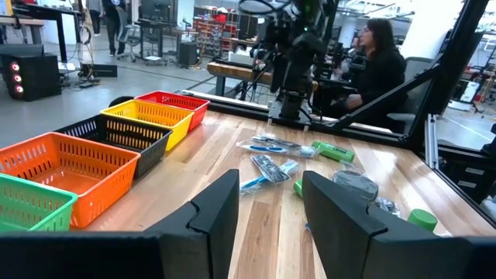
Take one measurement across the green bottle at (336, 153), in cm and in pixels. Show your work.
Actual span ≈ 9.5 cm
Endpoints: (312, 145), (353, 159)
Span in the image = √((353 - 312)² + (159 - 145)²) = 43 px
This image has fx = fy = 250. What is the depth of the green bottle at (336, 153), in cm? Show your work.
Distance = focal length · actual span / span in the image = 250 · 9.5 / 43 = 55.2 cm
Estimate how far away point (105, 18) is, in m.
4.146
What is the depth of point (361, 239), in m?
0.062
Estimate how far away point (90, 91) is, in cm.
359.2
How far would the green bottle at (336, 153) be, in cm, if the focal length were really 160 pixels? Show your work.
Distance = focal length · actual span / span in the image = 160 · 9.5 / 43 = 35.3 cm
